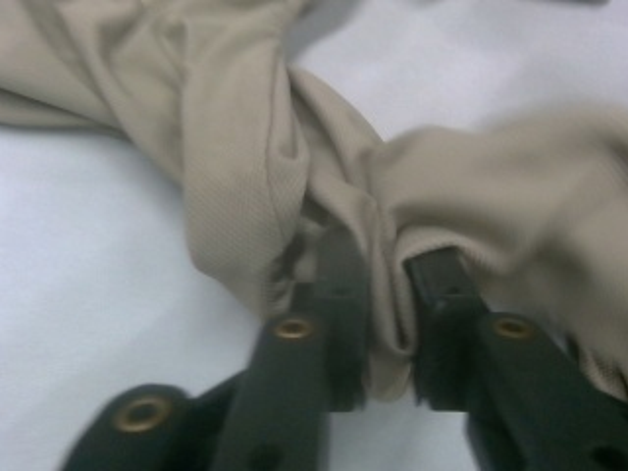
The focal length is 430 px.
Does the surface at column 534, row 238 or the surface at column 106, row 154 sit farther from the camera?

The surface at column 106, row 154 is deeper.

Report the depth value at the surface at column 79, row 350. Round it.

Approximately 0.12 m.

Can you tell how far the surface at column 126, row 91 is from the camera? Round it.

Roughly 0.13 m from the viewpoint.

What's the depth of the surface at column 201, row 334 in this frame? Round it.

That's 0.12 m.

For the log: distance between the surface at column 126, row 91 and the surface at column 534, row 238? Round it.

The distance is about 0.12 m.

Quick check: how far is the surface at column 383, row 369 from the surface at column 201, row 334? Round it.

It comes to 0.06 m.

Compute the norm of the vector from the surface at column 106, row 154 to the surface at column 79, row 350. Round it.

Looks like 0.07 m.

